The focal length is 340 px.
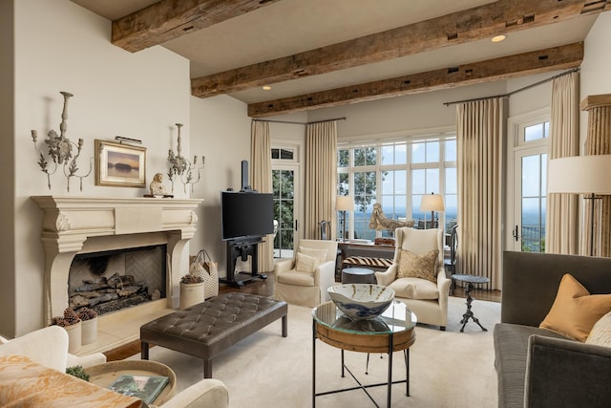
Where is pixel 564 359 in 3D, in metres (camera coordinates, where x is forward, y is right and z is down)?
(1.06, 0.81, 0.49)

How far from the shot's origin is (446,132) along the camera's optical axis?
5.59 m

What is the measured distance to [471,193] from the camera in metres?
5.21

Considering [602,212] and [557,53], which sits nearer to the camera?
[602,212]

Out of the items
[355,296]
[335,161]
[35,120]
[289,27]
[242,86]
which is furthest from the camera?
[335,161]

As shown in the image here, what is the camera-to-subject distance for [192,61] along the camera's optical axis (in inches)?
174

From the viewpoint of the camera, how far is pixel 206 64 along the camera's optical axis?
14.8ft

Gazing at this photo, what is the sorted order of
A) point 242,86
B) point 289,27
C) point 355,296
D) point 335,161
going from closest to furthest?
point 355,296 → point 289,27 → point 242,86 → point 335,161

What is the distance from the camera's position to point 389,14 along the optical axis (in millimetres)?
3275

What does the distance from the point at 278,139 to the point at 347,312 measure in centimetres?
492

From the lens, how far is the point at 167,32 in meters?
3.15

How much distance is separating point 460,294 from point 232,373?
3526 millimetres

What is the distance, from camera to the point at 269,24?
11.4 ft

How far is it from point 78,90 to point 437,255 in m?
4.09

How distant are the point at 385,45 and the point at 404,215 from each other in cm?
324

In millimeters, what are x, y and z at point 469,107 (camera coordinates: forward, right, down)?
(5215, 2535, -1493)

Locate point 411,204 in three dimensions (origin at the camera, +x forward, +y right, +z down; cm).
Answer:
(598, 189, 0)

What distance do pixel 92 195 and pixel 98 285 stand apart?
3.49 feet

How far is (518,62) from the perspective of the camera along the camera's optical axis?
13.6 feet

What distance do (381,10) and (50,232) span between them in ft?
11.8

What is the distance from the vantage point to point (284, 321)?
10.6ft

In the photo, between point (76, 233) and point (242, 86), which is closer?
point (76, 233)

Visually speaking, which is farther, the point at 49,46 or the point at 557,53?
the point at 557,53
